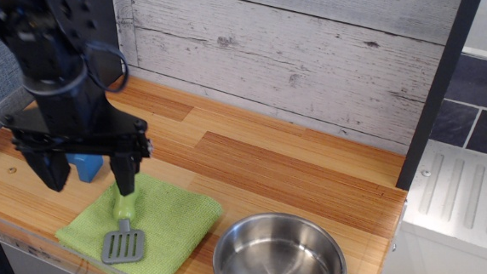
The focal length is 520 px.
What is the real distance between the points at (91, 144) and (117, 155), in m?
0.03
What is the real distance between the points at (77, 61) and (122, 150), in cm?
6.6
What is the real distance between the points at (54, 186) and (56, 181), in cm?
0.4
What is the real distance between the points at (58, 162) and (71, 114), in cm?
7.5
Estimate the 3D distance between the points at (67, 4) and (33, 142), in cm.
11.5
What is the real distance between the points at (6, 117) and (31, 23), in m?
0.09
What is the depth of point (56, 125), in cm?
34.2
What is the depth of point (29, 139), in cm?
36.7
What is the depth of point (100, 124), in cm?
35.2
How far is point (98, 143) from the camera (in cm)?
36.6
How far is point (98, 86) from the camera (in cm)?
36.0
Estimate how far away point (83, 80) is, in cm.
31.8
